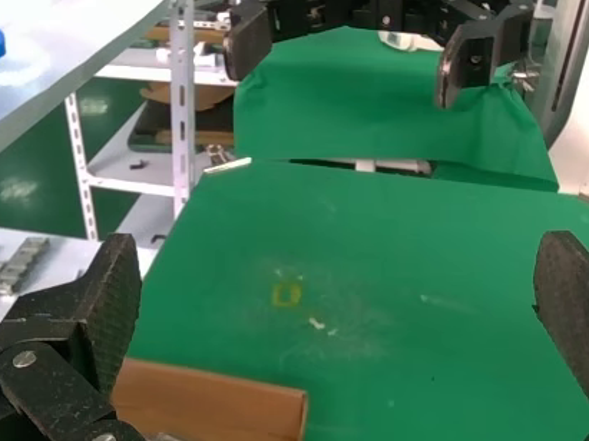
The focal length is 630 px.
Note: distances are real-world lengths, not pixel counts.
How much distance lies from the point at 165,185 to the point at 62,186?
68.6 centimetres

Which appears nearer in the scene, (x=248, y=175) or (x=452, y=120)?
(x=248, y=175)

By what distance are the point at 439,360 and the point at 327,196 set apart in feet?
1.01

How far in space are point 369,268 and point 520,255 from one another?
0.645 feet

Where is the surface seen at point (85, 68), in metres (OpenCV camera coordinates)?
(-0.173, -0.126, 0.511)

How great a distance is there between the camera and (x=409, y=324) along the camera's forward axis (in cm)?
66.3

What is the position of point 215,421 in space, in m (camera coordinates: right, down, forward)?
(-0.068, 0.174, 0.541)

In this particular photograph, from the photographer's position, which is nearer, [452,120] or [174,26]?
[174,26]

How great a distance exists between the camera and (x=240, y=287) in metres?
0.70

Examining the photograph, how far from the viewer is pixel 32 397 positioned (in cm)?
9.6

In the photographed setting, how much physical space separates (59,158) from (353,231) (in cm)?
188.0

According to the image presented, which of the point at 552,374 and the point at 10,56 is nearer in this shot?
the point at 10,56

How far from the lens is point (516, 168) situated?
4.503ft

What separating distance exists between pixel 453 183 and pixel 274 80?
1.997 ft

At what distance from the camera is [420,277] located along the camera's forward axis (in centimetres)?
72.6

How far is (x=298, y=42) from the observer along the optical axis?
1429mm

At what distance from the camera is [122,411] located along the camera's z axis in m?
0.55

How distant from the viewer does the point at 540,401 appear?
58.8 cm

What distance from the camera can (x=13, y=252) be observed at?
0.90 meters

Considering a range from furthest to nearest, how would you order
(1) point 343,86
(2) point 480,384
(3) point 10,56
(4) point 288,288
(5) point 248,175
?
1. (1) point 343,86
2. (5) point 248,175
3. (4) point 288,288
4. (2) point 480,384
5. (3) point 10,56

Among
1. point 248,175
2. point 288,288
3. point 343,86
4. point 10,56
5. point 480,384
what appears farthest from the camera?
point 343,86

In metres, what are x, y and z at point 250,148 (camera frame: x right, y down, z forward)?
(-0.104, -0.170, 1.465)

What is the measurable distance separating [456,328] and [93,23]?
1.554ft
